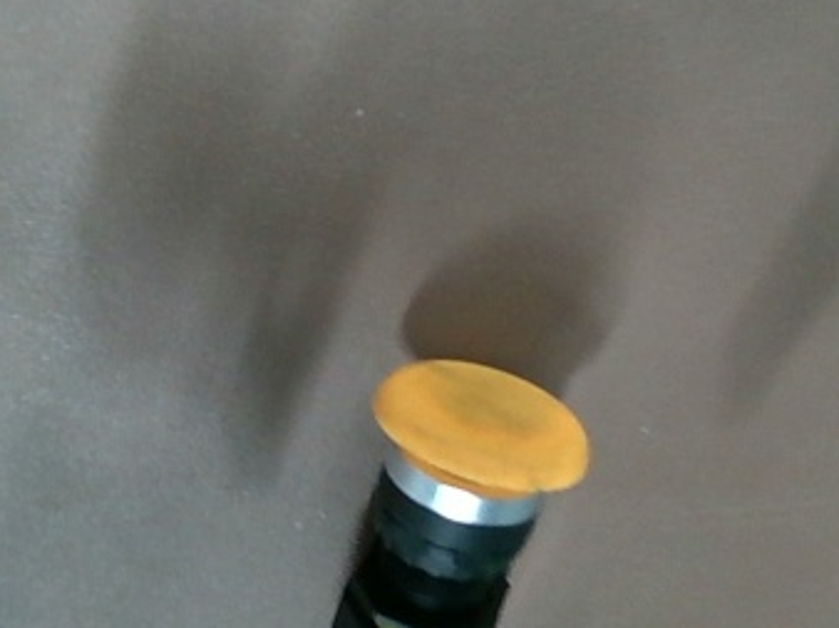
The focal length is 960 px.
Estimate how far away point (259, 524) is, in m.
0.193
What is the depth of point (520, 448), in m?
0.163
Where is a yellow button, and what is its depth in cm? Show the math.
Position in the image: (482, 430)
Endpoints: (375, 393), (587, 464)
Span in pixels = √((587 − 375)² + (464 − 393)²) = 224 px
Actual span ≈ 3.9 cm
Distance from the camera = focal length × actual span ÷ span in pixels = 960 × 3.9 ÷ 224 = 16.7 cm
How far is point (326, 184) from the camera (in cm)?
16.3
